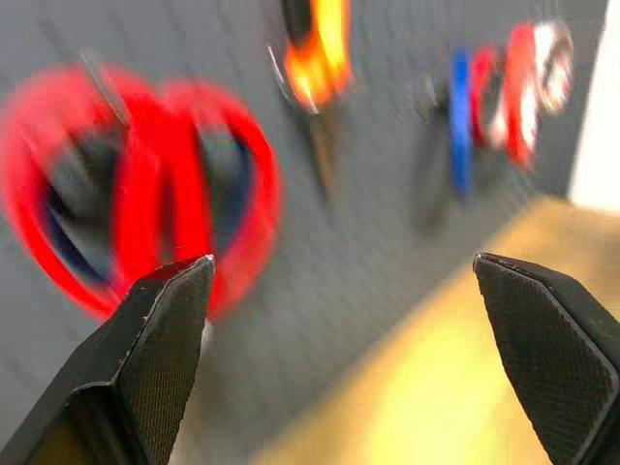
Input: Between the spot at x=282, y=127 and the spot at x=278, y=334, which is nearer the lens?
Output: The spot at x=282, y=127
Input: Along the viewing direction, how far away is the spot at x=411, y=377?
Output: 333 mm
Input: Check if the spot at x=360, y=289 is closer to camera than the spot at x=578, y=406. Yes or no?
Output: No
